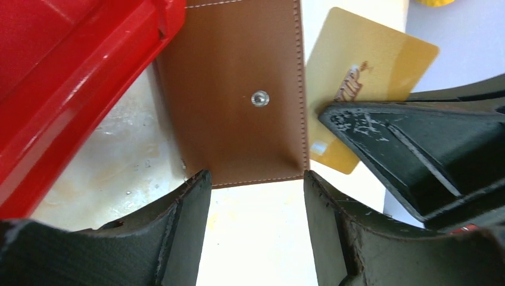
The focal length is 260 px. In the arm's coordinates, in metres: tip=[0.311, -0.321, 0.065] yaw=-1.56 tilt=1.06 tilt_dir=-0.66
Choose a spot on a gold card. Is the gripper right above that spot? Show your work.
Gold card: at (368, 62)
Going straight down, the gripper lands at: (256, 176)
Gap right in the picture ≈ 0.025 m
Gap up in the picture ≈ 0.062 m
Picture right, in the arm's axes = (cos(yaw), sin(yaw)) = (cos(-1.56), sin(-1.56)) = (0.011, -1.000)
Picture up, in the arm's axes = (-sin(yaw), cos(yaw)) = (1.000, 0.011)
Move = gap right × picture right + gap up × picture up = 0.025 × (0.011, -1.000) + 0.062 × (1.000, 0.011) = (0.062, -0.024) m
New position = tip + move = (0.311, -0.321) + (0.062, -0.024) = (0.373, -0.345) m
Distance to move = √(0.062² + (-0.024)²) = 0.066 m
Lined up (within 0.02 m)? 0.066 ≥ 0.02, so no
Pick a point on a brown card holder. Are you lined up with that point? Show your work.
Brown card holder: at (232, 56)
Going straight down, the gripper lands at: (256, 176)
Gap right in the picture ≈ -0.019 m
Gap up in the picture ≈ 0.064 m
Picture right, in the arm's axes = (cos(yaw), sin(yaw)) = (cos(-1.56), sin(-1.56)) = (0.011, -1.000)
Picture up, in the arm's axes = (-sin(yaw), cos(yaw)) = (1.000, 0.011)
Move = gap right × picture right + gap up × picture up = -0.019 × (0.011, -1.000) + 0.064 × (1.000, 0.011) = (0.064, 0.020) m
New position = tip + move = (0.311, -0.321) + (0.064, 0.020) = (0.375, -0.301) m
Distance to move = √(0.064² + 0.020²) = 0.067 m
Lined up (within 0.02 m)? 0.067 ≥ 0.02, so no
